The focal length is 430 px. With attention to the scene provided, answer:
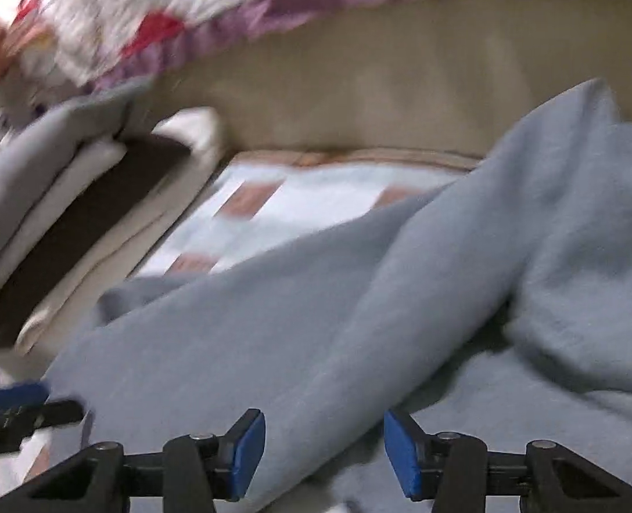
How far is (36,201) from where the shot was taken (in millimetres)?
384

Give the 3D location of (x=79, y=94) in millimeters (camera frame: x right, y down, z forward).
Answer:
(-430, -311, 662)

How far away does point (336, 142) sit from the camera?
52.3cm

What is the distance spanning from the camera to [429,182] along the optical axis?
40.4 cm

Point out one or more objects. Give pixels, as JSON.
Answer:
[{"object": "rumpled blue-grey garment", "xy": [445, 296]}]

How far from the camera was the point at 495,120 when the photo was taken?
37.5 centimetres

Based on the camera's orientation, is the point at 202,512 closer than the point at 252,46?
Yes

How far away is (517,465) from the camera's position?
3.06 inches

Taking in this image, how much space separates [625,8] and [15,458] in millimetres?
705

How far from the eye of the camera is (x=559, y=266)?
0.770ft

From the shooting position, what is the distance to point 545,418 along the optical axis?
19.5 centimetres

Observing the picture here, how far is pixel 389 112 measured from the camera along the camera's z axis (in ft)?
1.46

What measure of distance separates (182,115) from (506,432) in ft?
1.89

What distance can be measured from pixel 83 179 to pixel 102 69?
335mm

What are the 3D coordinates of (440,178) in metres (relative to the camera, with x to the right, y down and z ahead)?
(0.120, -0.079, 0.403)

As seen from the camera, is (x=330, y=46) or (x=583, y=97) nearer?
(x=583, y=97)

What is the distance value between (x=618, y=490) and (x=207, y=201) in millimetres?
544

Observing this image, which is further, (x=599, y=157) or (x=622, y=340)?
(x=599, y=157)
